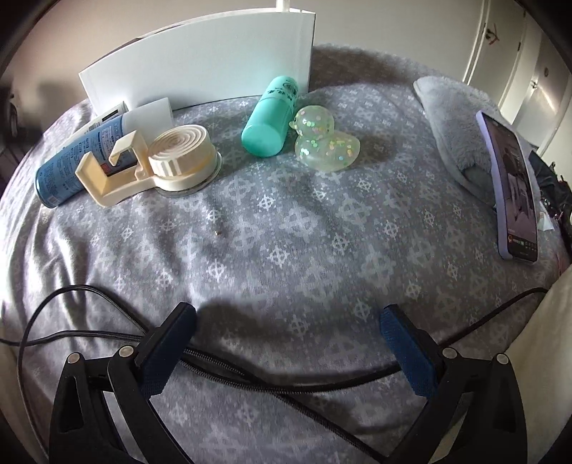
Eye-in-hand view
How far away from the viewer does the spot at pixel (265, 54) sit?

17 cm

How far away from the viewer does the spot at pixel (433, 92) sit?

18 cm

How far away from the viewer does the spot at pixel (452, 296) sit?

12 cm

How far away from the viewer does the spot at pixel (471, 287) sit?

12 cm

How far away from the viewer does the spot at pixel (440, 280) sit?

12 cm

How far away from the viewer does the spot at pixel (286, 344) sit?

11 cm

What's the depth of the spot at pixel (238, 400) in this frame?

9 cm

